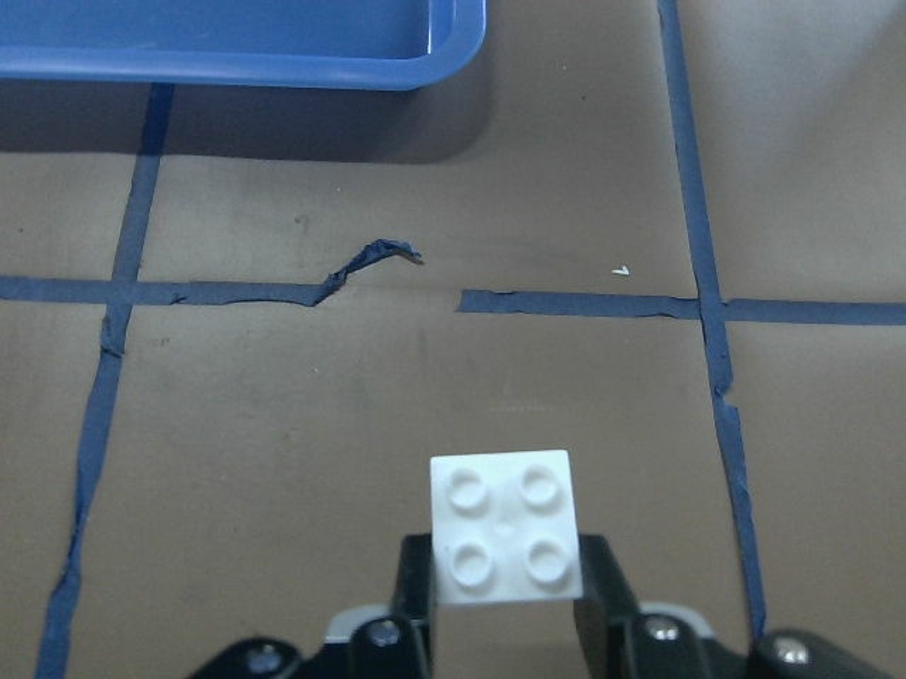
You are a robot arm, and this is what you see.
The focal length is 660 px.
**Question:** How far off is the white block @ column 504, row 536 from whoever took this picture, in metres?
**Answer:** 0.146 m from the camera.

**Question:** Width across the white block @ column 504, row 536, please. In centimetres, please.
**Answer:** About 3.2 cm.

